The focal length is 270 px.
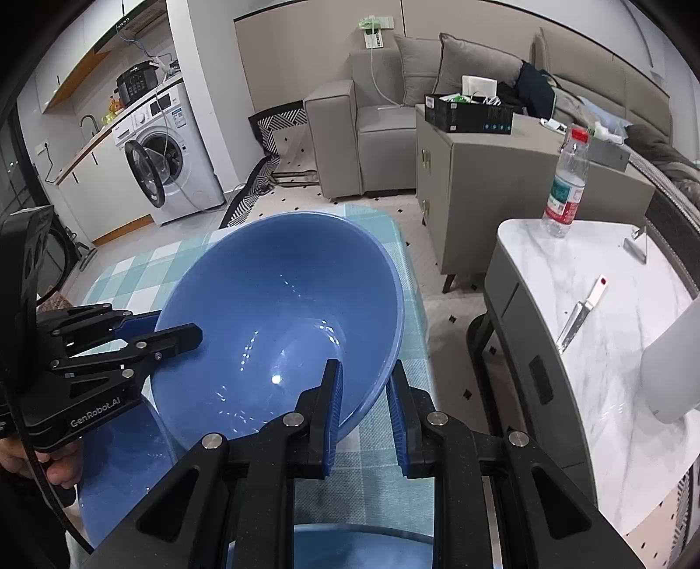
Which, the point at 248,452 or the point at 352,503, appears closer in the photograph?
the point at 248,452

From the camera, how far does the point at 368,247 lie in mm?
161

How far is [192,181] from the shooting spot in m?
1.223

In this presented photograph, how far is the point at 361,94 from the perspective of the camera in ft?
4.067

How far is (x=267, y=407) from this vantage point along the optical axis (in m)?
0.172

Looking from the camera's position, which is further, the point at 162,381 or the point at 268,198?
the point at 268,198

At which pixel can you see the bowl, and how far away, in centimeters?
(280, 337), 20.6 centimeters

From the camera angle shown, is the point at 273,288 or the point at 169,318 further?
the point at 273,288

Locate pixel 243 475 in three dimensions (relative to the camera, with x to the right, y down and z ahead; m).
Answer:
(-0.036, 0.052, 0.063)

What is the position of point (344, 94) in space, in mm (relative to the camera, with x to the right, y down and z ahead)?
(-70, -795, 796)

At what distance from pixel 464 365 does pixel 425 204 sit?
491mm

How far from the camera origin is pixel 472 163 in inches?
17.73

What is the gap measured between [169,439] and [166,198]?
1.780m

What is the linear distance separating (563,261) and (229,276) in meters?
0.518

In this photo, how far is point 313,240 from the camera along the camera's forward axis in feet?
0.622

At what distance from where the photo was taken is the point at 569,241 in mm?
419

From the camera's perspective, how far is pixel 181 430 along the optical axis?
0.108 meters

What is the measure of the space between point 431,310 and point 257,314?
65.6 centimetres
